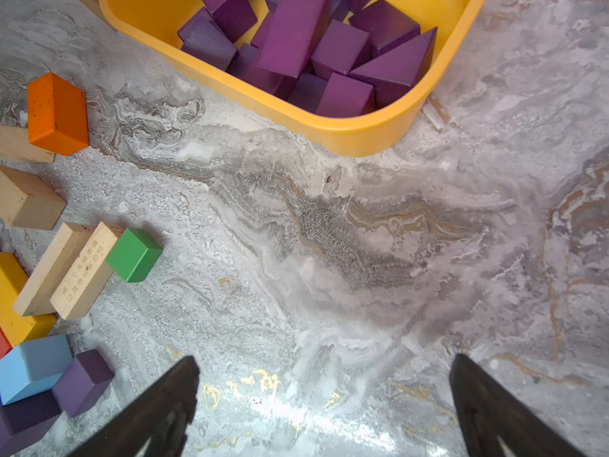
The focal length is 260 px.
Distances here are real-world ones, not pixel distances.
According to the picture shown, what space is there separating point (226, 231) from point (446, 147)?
169 millimetres

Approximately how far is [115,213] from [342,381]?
0.231 m

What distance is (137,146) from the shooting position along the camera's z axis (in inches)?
9.60

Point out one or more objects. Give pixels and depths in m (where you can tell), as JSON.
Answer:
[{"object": "green cube", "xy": [133, 255], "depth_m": 0.208}, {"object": "light-blue block", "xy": [32, 368], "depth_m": 0.204}, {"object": "yellow bar", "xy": [4, 292]}, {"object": "orange block", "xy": [57, 115], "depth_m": 0.239}]

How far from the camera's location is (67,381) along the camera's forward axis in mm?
208

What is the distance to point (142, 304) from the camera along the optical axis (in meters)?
0.217

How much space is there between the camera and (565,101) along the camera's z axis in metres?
0.151

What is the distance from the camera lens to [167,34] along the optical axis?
0.738 ft

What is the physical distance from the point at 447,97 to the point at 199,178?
0.199 m

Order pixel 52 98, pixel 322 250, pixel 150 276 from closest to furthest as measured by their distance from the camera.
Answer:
pixel 322 250, pixel 150 276, pixel 52 98

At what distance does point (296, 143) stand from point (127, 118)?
0.174 metres

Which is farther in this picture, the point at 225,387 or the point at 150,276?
the point at 150,276

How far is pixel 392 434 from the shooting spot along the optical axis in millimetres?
154

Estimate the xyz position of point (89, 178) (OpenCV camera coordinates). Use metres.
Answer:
(-0.202, -0.044, 0.254)

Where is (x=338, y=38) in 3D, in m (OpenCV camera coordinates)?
(0.023, -0.115, 0.164)

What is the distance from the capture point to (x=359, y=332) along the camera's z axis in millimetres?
167

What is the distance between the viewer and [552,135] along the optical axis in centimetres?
15.0

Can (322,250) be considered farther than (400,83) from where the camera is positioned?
Yes
